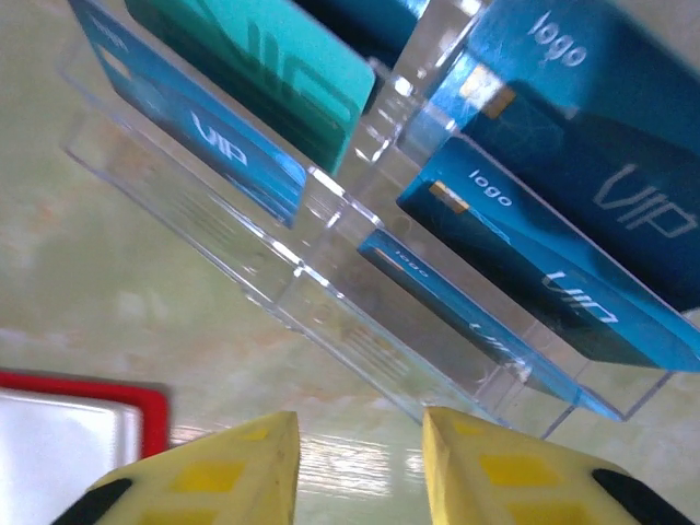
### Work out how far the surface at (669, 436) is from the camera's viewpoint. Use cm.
19.3cm

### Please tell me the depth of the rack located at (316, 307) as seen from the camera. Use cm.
19.2cm

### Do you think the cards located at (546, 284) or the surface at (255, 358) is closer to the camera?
The cards located at (546, 284)

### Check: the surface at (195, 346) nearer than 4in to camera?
No

